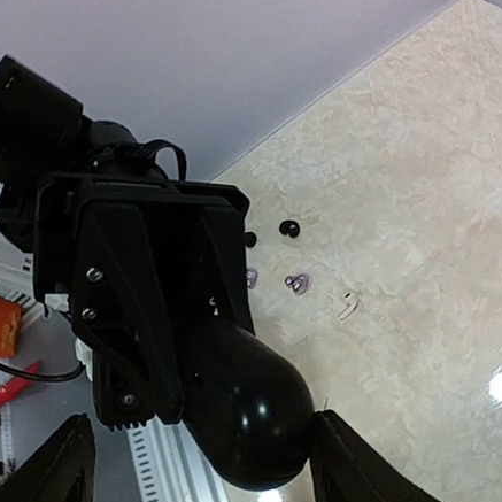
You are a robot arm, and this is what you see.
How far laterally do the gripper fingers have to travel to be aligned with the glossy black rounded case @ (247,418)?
right: 1.1 cm
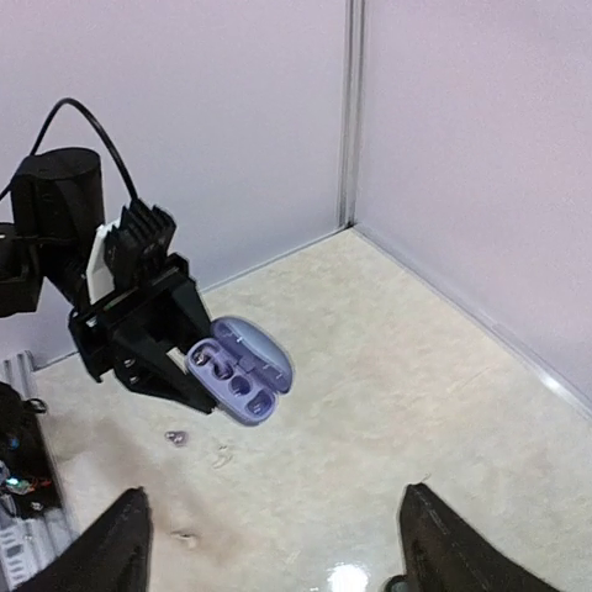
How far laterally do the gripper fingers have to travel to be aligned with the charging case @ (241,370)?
left: 1.8 cm
